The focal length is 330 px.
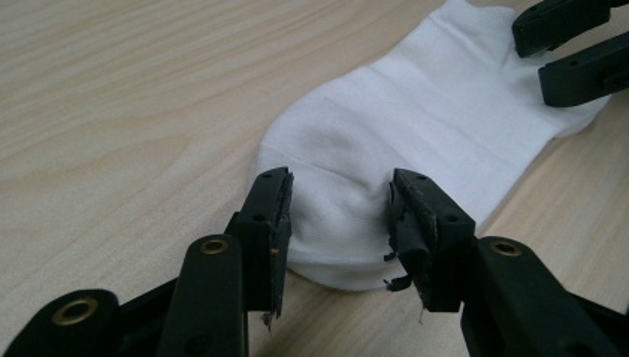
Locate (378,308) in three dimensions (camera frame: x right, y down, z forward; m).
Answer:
(0.021, 0.042, 0.105)

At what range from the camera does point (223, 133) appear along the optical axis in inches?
5.12

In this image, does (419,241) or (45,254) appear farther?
(45,254)

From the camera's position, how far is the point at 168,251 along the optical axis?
104 millimetres

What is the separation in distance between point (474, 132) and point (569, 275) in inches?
2.53

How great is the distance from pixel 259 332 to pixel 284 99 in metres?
0.09

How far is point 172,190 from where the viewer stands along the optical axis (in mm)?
115

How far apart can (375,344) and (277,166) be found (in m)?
0.06

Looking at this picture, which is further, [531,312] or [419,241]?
[419,241]

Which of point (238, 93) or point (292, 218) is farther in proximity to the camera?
point (238, 93)

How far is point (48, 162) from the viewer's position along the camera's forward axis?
113 mm

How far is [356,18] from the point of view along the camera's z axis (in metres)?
0.18

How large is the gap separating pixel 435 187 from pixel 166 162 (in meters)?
0.09

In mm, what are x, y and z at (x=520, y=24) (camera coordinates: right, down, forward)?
(104, -78, 162)

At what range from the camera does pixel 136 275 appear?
0.325 feet

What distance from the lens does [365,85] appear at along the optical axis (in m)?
0.13

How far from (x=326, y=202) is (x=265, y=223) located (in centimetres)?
2.9

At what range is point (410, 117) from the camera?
0.13 m

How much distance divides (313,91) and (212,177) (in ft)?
0.16

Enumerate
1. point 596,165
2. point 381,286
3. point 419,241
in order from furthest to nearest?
point 596,165
point 381,286
point 419,241

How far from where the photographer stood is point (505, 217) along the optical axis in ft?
0.42

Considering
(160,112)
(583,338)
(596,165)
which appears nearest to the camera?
(583,338)

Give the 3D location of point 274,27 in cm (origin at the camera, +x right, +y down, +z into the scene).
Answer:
(-2.1, -7.8, 16.7)
